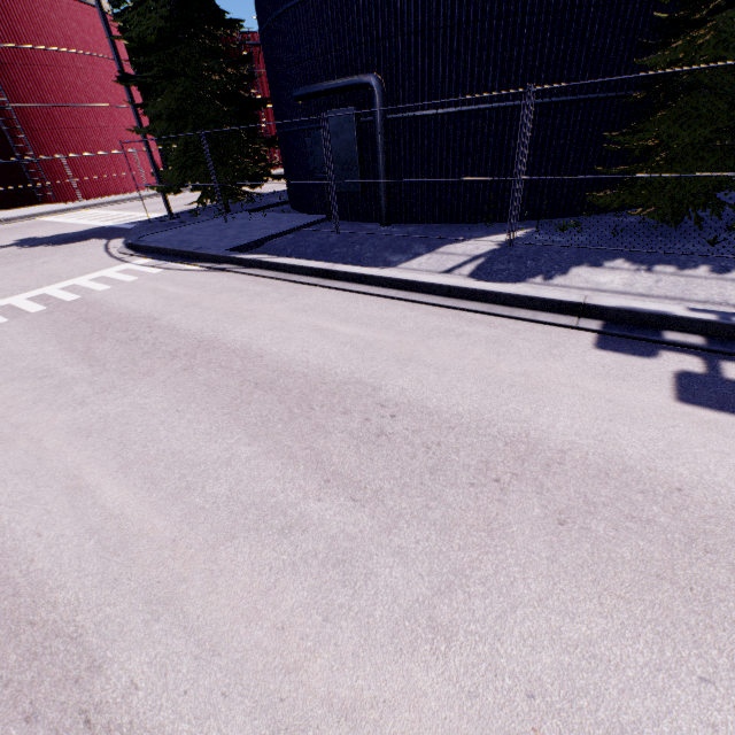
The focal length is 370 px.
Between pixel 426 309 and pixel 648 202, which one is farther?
pixel 648 202

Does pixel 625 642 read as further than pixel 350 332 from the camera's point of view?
No

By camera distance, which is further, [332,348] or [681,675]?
[332,348]

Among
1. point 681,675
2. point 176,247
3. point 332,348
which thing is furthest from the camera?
point 176,247

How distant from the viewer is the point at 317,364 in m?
5.20

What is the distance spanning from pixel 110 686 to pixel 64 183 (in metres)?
36.5

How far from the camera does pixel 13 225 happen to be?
20.2 metres

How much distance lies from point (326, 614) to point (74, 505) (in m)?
2.64

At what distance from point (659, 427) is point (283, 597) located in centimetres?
380

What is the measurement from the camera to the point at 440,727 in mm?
1948

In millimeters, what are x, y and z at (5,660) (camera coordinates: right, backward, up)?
(-2336, -2369, -1892)

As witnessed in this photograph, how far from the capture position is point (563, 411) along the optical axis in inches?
156

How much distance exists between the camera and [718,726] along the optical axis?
6.14 feet

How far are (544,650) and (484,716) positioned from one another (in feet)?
1.71

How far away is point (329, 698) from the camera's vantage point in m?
2.08

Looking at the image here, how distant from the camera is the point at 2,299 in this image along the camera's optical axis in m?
8.95

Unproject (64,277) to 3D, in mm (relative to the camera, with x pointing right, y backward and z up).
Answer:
(-8415, -10219, 2507)

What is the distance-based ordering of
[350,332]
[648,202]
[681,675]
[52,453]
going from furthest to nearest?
[648,202], [350,332], [52,453], [681,675]

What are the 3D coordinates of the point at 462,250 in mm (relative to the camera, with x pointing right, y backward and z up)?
(2359, -9148, 2902)

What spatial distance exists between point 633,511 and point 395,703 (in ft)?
7.40

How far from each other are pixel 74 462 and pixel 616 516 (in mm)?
5163

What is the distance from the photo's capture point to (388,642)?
229 cm

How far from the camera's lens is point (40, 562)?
294cm
